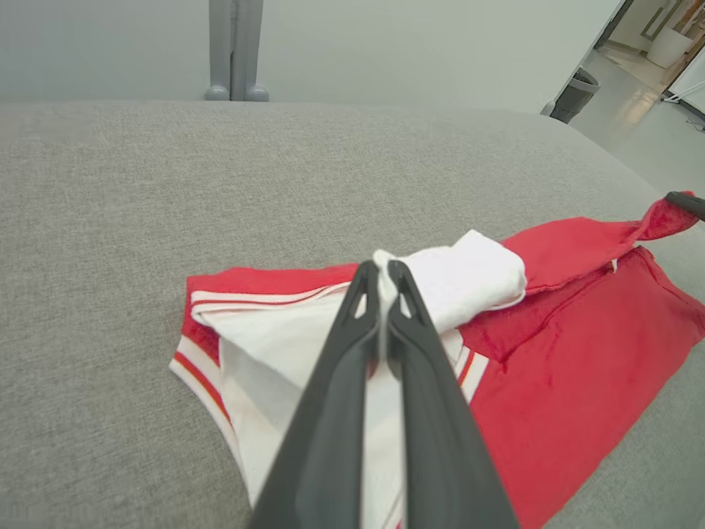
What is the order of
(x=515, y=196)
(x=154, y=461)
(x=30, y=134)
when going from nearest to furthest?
(x=154, y=461) → (x=30, y=134) → (x=515, y=196)

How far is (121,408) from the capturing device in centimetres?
15.9

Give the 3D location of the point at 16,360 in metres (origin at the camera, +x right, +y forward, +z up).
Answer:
(-0.147, 0.159, -0.042)

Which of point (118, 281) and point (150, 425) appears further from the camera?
point (118, 281)

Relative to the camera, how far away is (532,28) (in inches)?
31.68

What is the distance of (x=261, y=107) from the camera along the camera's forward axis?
1.198 ft

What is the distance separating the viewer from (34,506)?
5.24 inches

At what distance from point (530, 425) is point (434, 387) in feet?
0.56

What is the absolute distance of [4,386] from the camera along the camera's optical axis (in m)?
0.15

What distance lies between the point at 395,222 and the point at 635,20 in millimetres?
4865

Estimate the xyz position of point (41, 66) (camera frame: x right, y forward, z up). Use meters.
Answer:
(-0.409, 0.461, 0.260)

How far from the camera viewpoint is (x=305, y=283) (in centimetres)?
21.2

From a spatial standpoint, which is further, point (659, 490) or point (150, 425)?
point (659, 490)

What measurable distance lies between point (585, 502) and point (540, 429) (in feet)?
0.16

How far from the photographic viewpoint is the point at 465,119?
47.7 centimetres

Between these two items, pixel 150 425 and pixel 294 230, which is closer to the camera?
pixel 150 425

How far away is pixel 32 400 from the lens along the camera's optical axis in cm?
15.2

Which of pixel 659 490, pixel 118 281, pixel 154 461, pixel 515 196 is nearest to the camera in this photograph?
pixel 154 461

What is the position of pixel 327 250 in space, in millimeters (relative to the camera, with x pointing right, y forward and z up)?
(-16, 242, 10)

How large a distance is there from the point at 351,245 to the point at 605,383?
0.20m

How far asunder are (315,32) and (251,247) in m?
0.53

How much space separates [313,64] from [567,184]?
1.573 feet

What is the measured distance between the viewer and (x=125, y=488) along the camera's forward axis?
0.472 feet
